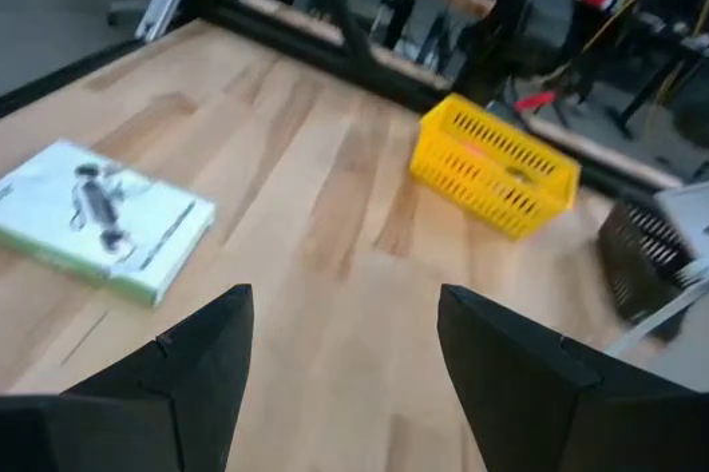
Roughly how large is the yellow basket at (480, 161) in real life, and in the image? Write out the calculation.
Physical size ≈ 13.9 cm
Opposite edges: (422, 129), (562, 210)
Apparent size = √((562 - 422)² + (210 - 129)²) = 162 px
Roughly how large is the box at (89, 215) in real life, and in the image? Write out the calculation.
Physical size ≈ 11.5 cm
Opposite edges: (0, 179), (188, 255)
Apparent size = √((188 - 0)² + (255 - 179)²) = 203 px
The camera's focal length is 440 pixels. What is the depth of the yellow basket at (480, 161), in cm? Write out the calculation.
Distance = focal length · physical size / apparent size = 440 · 13.9 / 162 = 37.8 cm
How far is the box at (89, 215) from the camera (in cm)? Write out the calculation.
Distance = focal length · physical size / apparent size = 440 · 11.5 / 203 = 24.9 cm
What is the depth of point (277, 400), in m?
0.225
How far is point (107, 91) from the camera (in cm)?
37.1
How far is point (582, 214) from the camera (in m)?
0.496
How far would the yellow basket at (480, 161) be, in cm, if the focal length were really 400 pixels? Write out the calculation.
Distance = focal length · physical size / apparent size = 400 · 13.9 / 162 = 34.3 cm
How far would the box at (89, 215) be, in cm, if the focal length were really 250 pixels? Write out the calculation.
Distance = focal length · physical size / apparent size = 250 · 11.5 / 203 = 14.2 cm
